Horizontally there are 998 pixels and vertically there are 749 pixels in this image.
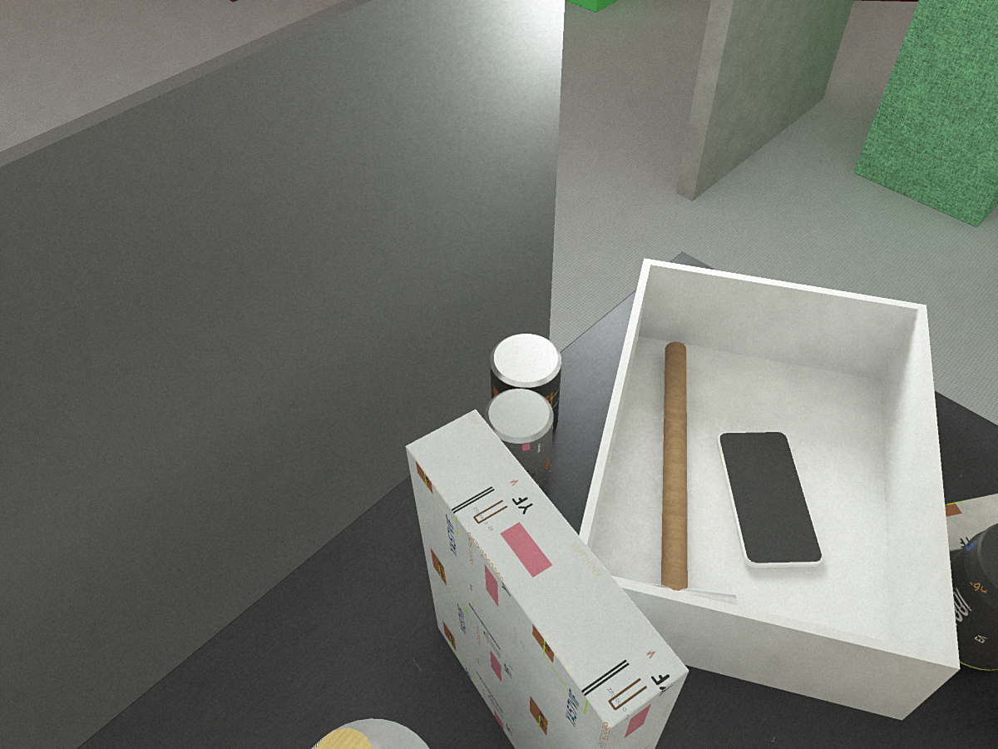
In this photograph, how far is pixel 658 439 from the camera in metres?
0.89

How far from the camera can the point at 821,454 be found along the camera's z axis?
87.8 centimetres

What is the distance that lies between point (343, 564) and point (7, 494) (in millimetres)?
337

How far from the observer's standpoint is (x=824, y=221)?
2290 millimetres

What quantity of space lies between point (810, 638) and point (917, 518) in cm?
18.5

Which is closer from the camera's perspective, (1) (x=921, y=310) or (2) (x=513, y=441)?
(2) (x=513, y=441)

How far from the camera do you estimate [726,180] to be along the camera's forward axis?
2422 millimetres

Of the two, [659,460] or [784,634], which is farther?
[659,460]

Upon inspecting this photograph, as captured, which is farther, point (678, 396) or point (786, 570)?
point (678, 396)

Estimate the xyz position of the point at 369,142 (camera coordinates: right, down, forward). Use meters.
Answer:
(-0.144, -0.258, 0.900)

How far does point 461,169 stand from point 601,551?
20.52 inches

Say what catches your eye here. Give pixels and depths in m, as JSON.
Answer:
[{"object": "hammer", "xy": [677, 480], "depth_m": 0.830}, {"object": "box", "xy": [534, 603], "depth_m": 0.462}]

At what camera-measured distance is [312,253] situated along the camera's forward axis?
92.7 centimetres

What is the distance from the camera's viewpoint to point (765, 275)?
215.0cm

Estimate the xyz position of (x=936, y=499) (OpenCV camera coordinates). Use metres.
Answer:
(0.381, 0.109, 0.705)

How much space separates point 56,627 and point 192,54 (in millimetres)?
2563

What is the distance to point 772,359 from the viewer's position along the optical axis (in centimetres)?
96.5

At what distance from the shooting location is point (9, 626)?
0.89m
